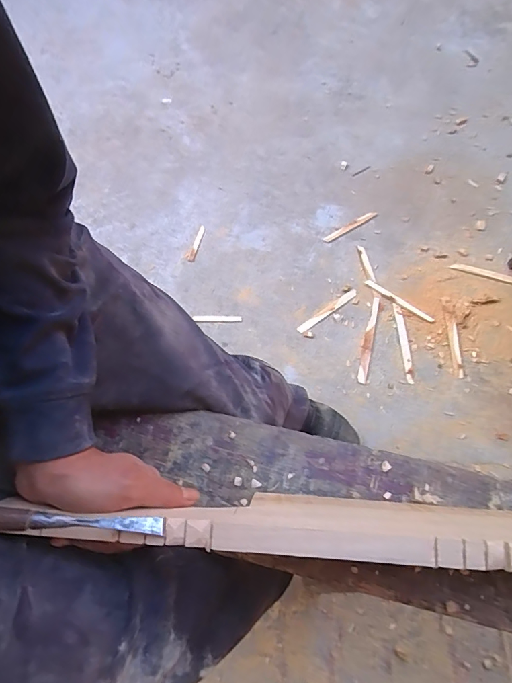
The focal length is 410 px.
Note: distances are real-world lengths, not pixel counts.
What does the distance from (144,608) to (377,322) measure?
100.4cm

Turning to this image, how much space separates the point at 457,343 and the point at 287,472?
0.918 m

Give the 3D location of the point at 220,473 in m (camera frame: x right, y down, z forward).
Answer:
(-0.040, 0.148, 0.452)

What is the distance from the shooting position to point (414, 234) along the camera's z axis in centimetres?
134.6

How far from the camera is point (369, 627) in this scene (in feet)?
2.843

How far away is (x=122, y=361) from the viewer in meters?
0.432

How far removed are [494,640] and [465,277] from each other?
0.946 metres

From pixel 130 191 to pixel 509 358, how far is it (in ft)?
4.153

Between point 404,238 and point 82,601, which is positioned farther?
point 404,238

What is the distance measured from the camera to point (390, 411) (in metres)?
1.068

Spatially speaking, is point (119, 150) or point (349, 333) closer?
point (349, 333)

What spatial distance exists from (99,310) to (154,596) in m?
0.267

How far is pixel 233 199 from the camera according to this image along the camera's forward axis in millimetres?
1364

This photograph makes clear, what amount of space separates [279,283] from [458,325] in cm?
53.3

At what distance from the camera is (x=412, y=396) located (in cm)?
109.0

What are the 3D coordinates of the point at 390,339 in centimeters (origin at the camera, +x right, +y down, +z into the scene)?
(37.6, -0.4, 116.0)

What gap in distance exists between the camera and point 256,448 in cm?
46.3

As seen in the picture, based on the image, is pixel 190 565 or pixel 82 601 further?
pixel 190 565

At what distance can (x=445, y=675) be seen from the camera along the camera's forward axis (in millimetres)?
844

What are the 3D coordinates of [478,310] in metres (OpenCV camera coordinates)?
(0.654, -0.090, 1.227)

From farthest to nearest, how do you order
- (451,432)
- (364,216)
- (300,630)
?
1. (364,216)
2. (451,432)
3. (300,630)

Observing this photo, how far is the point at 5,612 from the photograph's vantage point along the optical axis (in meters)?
0.264

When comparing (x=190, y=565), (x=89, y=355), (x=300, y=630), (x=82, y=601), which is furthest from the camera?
(x=300, y=630)
